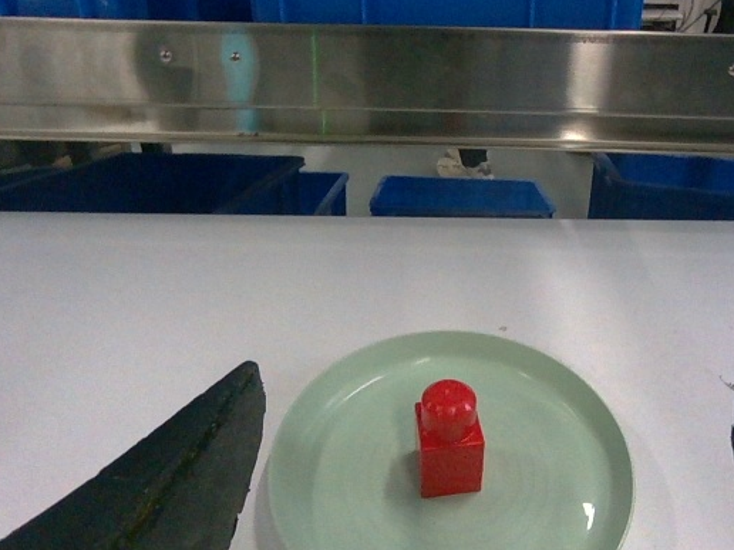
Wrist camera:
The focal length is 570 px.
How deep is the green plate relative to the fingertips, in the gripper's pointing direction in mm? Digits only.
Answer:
98
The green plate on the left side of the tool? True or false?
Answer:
False.
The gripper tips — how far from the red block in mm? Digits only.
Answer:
183
